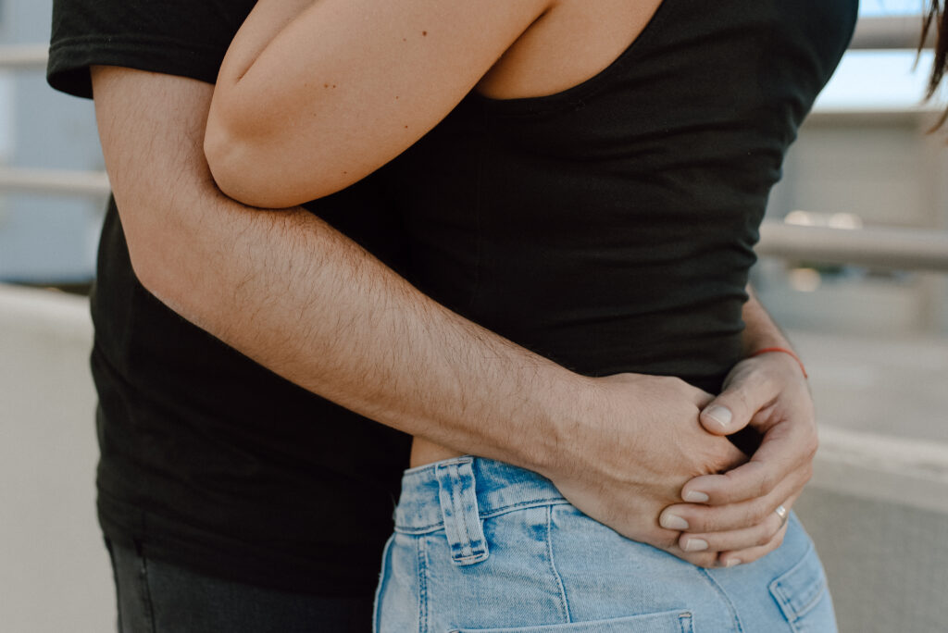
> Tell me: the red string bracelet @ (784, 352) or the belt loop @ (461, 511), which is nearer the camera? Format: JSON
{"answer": "belt loop"}
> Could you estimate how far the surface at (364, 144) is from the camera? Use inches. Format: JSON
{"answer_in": 21.6}
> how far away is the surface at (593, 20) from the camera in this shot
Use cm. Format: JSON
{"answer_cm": 55.7}
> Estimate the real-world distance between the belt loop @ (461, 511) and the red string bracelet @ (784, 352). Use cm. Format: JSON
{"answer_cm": 25.4}
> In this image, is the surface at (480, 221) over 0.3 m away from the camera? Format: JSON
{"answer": true}
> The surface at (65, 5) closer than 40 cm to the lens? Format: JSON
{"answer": false}
